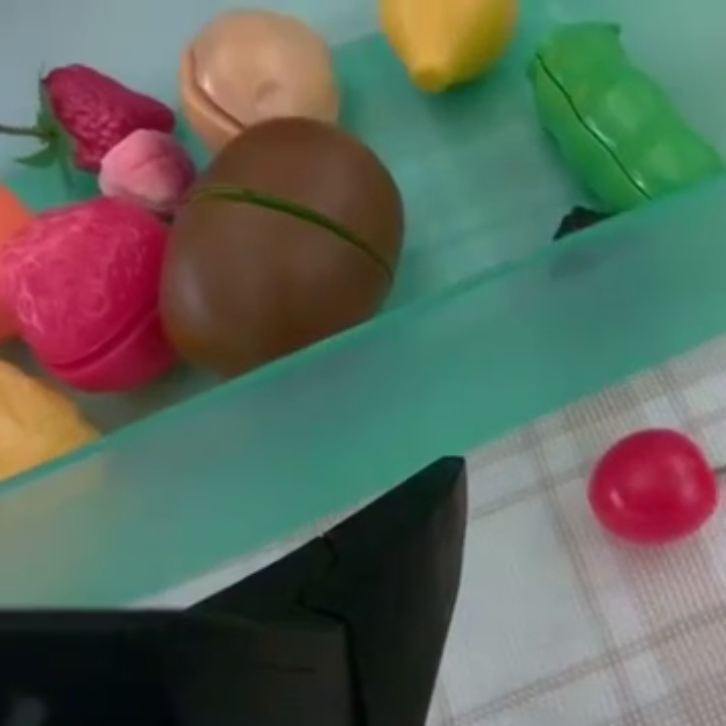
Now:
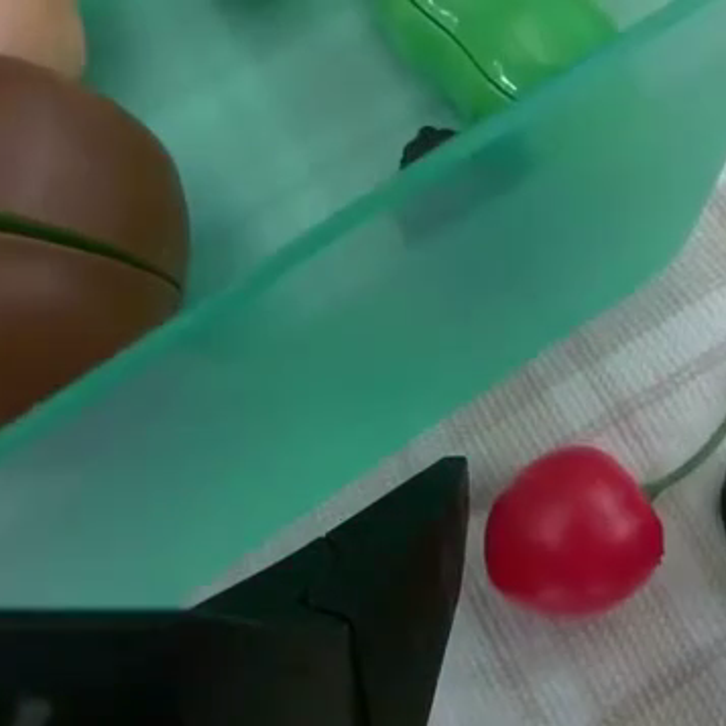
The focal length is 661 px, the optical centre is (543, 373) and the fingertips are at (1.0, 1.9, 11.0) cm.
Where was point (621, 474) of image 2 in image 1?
[694, 450]
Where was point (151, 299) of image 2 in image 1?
[379, 286]
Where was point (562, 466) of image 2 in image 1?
[652, 440]
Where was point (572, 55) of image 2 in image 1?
[691, 177]
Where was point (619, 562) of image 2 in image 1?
[684, 509]
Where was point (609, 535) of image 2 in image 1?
[680, 489]
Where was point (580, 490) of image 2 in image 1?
[664, 456]
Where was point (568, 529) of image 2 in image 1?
[652, 481]
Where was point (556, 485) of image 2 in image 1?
[647, 451]
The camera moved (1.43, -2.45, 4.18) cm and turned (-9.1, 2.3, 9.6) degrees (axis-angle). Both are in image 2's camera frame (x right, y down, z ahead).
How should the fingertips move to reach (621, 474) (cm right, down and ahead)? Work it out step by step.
Same point in image 1: (694, 450)
Lens distortion: small
Corrected for the turn = (694, 450) rotated by (9.1, -2.3, -9.6) degrees = (668, 321)
Shift in y = 321 - 474 = -153 px
Pixels from centre = 321 - 373 = -52 px
Depth = (focal length * move down - pixels from centre * move ahead) / shift = (661 * (-2.45) - (-52) * 4.18) / (-153) = (-1619.45 - (-217.36)) / (-153) = -1402.09 / (-153) = 9.2 cm
Right of the camera = (x - centre x) * depth / focal length = (621 - 543) * 9.2 / 661 = 1.1 cm
Down from the camera = (y - centre y) * depth / focal length = (474 - 373) * 9.2 / 661 = 1.4 cm
Offset = (right, down, depth) - fingertips = (1.1, 1.4, 9.2) - (1.0, 1.9, 11.0) = (0.1, -0.5, -1.8) cm
Between the fingers? maybe
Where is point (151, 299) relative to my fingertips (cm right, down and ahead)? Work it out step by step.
Same point in image 1: (379, 286)
Lens distortion: small
Corrected for the turn = (379, 286) rotated by (9.1, -2.3, -9.6) degrees = (323, 207)
Shift in x = 323 - 151 = 172 px
Pixels from centre = 323 - 543 = -220 px
Depth = (focal length * move right - pixels from centre * move ahead) / shift = (661 * 1.43 - (-220) * 4.18) / 172 = (945.23 - (-919.6)) / 172 = 1864.83 / 172 = 10.8 cm
Right of the camera = (x - centre x) * depth / focal length = (151 - 543) * 10.8 / 661 = -6.4 cm
Down from the camera = (y - centre y) * depth / focal length = (299 - 373) * 10.8 / 661 = -1.2 cm
Offset = (right, down, depth) - fingertips = (-6.4, -1.2, 10.8) - (1.0, 1.9, 11.0) = (-7.4, -3.1, -0.2) cm
Between the fingers? no
